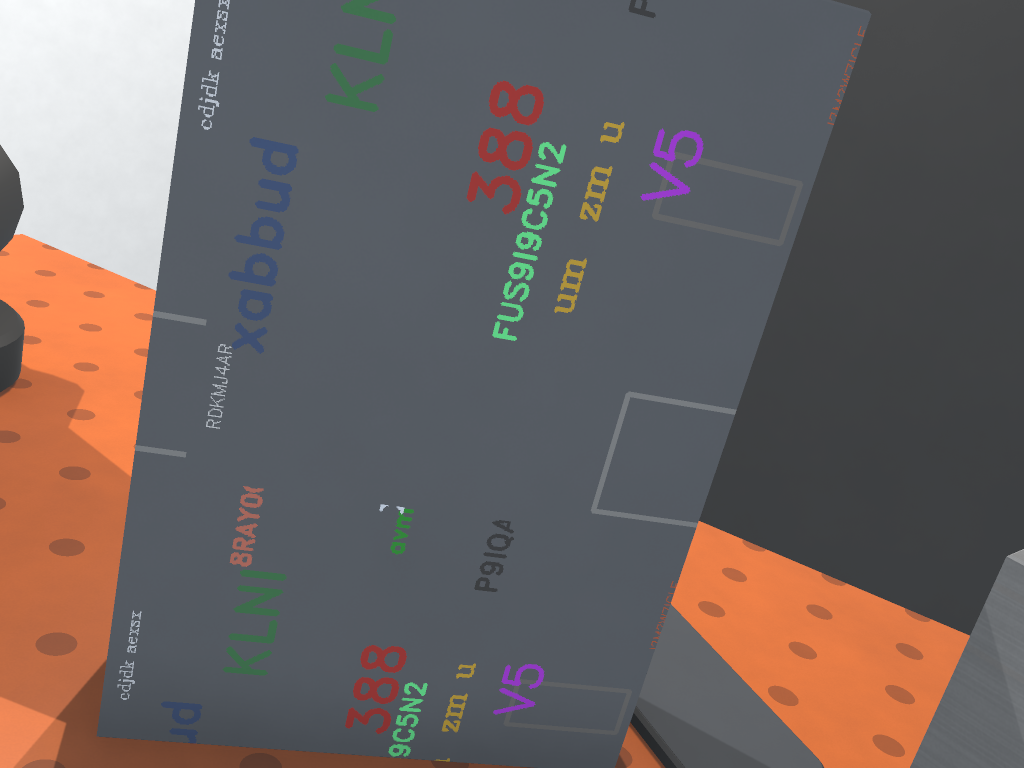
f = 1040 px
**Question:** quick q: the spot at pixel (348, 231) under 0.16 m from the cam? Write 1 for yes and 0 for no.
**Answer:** 0

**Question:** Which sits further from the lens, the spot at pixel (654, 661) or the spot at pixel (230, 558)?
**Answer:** spot at pixel (654, 661)

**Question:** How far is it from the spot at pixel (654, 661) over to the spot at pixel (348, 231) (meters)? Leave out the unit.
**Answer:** 0.262

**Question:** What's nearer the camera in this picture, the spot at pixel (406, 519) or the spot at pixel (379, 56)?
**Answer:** spot at pixel (379, 56)

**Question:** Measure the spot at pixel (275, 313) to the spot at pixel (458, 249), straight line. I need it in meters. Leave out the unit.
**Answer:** 0.058

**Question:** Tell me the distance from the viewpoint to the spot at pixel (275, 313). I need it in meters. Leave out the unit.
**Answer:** 0.313

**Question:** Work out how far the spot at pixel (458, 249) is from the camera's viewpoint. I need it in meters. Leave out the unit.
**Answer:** 0.316

